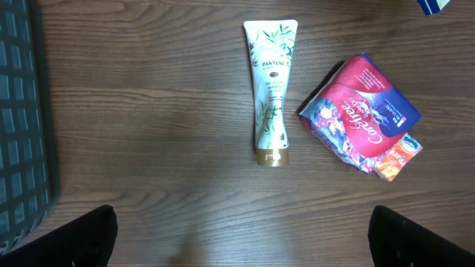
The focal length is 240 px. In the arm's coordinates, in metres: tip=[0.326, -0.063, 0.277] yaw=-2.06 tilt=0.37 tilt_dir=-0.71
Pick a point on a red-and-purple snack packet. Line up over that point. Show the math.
Red-and-purple snack packet: pixel (360, 116)
Spot straight below the gripper: (221, 138)
Offset right in the image: about 0.186 m
Offset up in the image: about 0.039 m
Image right, in the arm's axes = (cos(yaw), sin(yaw)) = (cos(-2.06), sin(-2.06)) = (-0.470, -0.883)
Image up, in the arm's axes = (-sin(yaw), cos(yaw)) = (0.883, -0.470)
Move = offset right * image right + offset up * image up = 0.186 * (-0.470, -0.883) + 0.039 * (0.883, -0.470) = (-0.053, -0.183) m
Target = tip + move = (0.326, -0.063) + (-0.053, -0.183) = (0.273, -0.246) m
Length of the move = sqrt((-0.053)^2 + (-0.183)^2) = 0.191 m
Lined up to begin with (within 0.02 m)? 0.191 >= 0.02, so no
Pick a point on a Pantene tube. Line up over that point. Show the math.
Pantene tube: pixel (271, 34)
Spot straight below the gripper: (221, 138)
Offset right in the image: about 0.069 m
Offset up in the image: about 0.153 m
Image right, in the arm's axes = (cos(yaw), sin(yaw)) = (cos(-2.06), sin(-2.06)) = (-0.470, -0.883)
Image up, in the arm's axes = (-sin(yaw), cos(yaw)) = (0.883, -0.470)
Move = offset right * image right + offset up * image up = 0.069 * (-0.470, -0.883) + 0.153 * (0.883, -0.470) = (0.103, -0.133) m
Target = tip + move = (0.326, -0.063) + (0.103, -0.133) = (0.429, -0.196) m
Length of the move = sqrt(0.103^2 + (-0.133)^2) = 0.168 m
Lined up to begin with (within 0.02 m)? 0.168 >= 0.02, so no
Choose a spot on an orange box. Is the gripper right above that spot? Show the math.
Orange box: pixel (408, 147)
Spot straight below the gripper: (221, 138)
Offset right in the image: about 0.278 m
Offset up in the image: about -0.006 m
Image right, in the arm's axes = (cos(yaw), sin(yaw)) = (cos(-2.06), sin(-2.06)) = (-0.470, -0.883)
Image up, in the arm's axes = (-sin(yaw), cos(yaw)) = (0.883, -0.470)
Move = offset right * image right + offset up * image up = 0.278 * (-0.470, -0.883) + (-0.006) * (0.883, -0.470) = (-0.136, -0.243) m
Target = tip + move = (0.326, -0.063) + (-0.136, -0.243) = (0.190, -0.306) m
Length of the move = sqrt((-0.136)^2 + (-0.243)^2) = 0.278 m
Lined up (within 0.02 m)? 0.278 >= 0.02, so no
